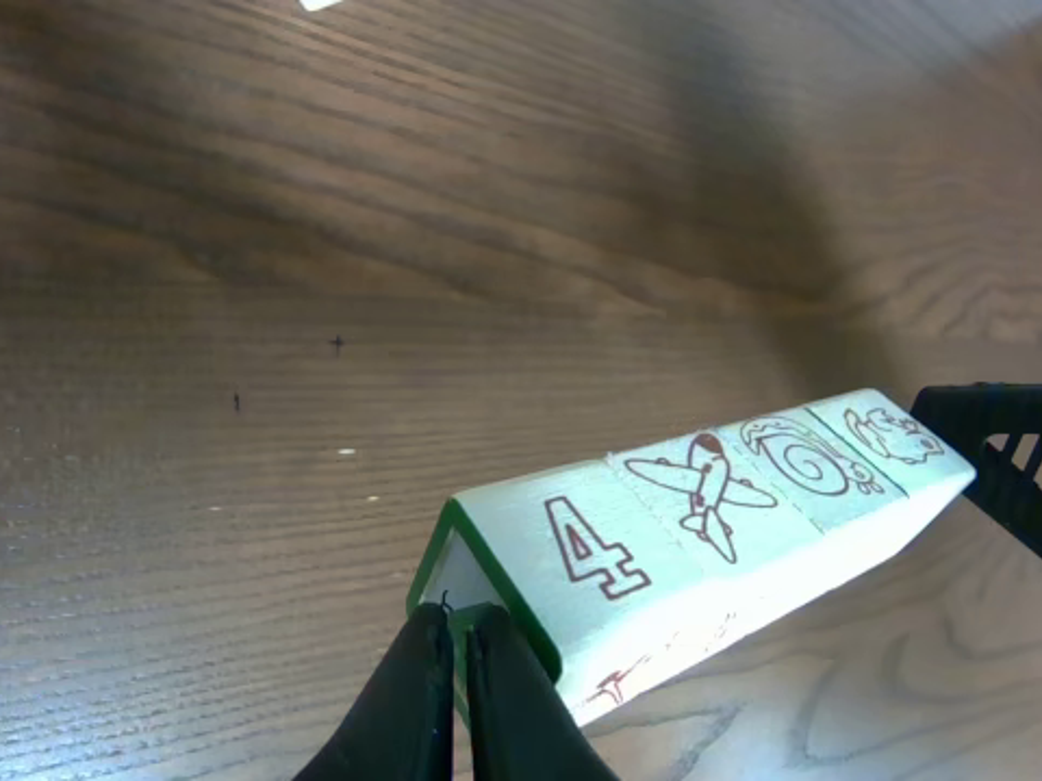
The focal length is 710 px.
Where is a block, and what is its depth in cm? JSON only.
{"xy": [643, 552], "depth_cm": 10.3}
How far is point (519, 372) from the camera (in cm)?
27.0
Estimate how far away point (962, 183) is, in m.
0.523
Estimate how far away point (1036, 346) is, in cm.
57.3
